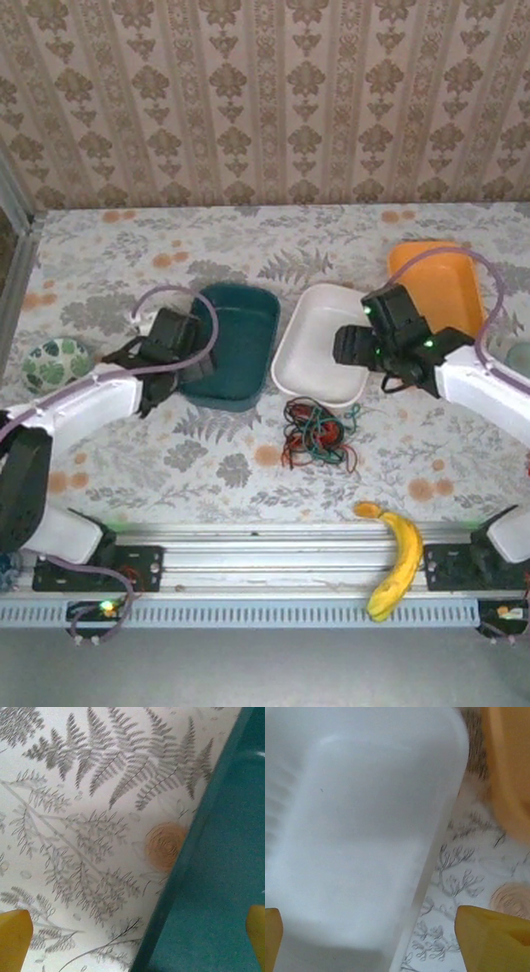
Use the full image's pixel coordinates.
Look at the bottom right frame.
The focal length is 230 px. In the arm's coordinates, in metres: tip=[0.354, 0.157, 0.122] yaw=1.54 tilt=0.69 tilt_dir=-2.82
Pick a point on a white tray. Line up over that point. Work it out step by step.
White tray: pixel (353, 821)
Spot straight below the gripper: (401, 898)
Error right in the image: about -0.042 m
Error up in the image: about 0.070 m
Image right, in the arm's axes = (cos(yaw), sin(yaw)) = (cos(1.54), sin(1.54)) = (0.031, 1.000)
Image up, in the arm's axes = (-sin(yaw), cos(yaw)) = (-1.000, 0.031)
Move = error right * image right + error up * image up = -0.042 * (0.031, 1.000) + 0.070 * (-1.000, 0.031) = (-0.071, -0.040) m
Target = tip + move = (0.354, 0.157) + (-0.071, -0.040) = (0.283, 0.117) m
Length of the move = sqrt((-0.071)^2 + (-0.040)^2) = 0.081 m
Lined up before moving (within 0.02 m)? 0.081 >= 0.02, so no
